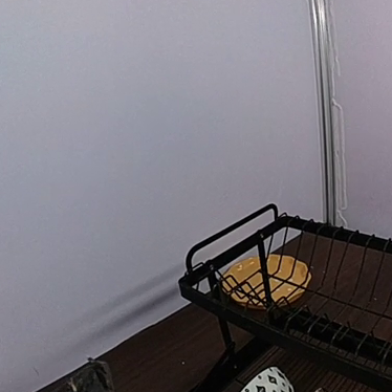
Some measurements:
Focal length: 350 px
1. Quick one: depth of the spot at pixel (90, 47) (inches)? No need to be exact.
From the lens, the spot at pixel (90, 47) is about 21 in away.
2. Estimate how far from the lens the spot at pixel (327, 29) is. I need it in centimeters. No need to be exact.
The spot at pixel (327, 29) lies at roughly 84 cm from the camera.
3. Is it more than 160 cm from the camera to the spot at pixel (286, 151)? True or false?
false
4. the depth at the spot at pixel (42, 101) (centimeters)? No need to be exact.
From the viewpoint of this photo, the spot at pixel (42, 101) is 51 cm away.
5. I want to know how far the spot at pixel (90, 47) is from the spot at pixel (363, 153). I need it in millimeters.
A straight line from the spot at pixel (90, 47) to the spot at pixel (363, 153) would be 728 mm long.
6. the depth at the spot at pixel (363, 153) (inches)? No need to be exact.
The depth of the spot at pixel (363, 153) is 35 in.
